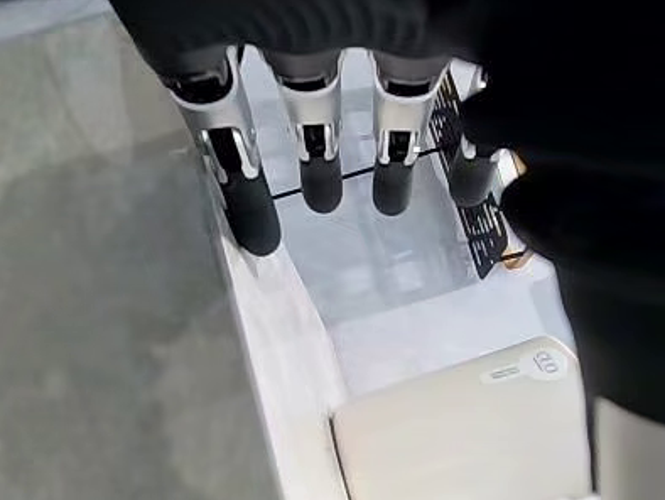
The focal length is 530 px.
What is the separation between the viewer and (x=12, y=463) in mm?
125

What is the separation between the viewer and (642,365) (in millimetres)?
62

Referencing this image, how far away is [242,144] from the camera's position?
0.120 meters

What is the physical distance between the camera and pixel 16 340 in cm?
13.1

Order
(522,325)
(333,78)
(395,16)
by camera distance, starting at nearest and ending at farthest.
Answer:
(395,16)
(333,78)
(522,325)

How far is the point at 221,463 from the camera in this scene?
0.121m

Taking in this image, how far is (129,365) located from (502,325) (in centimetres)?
54.7

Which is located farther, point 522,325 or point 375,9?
point 522,325

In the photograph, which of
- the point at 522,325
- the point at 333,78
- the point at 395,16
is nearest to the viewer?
the point at 395,16

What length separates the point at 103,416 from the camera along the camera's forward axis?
0.125 meters

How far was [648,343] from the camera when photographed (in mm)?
60

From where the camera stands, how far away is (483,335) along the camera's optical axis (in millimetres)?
607

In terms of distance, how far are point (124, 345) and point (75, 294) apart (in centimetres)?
1.7

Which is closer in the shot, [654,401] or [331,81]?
[654,401]

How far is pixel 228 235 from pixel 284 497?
6.4cm

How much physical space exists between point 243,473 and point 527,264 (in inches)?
22.62

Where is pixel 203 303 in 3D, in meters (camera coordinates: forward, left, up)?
(0.128, 0.031, -0.013)

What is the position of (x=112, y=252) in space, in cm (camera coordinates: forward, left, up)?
(13.3, 5.3, -0.1)

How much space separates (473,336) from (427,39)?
0.578 metres

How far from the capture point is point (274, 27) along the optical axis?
7.1cm

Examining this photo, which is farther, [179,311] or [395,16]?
[179,311]

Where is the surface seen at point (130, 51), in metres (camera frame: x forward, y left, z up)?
(0.143, 0.051, 0.050)
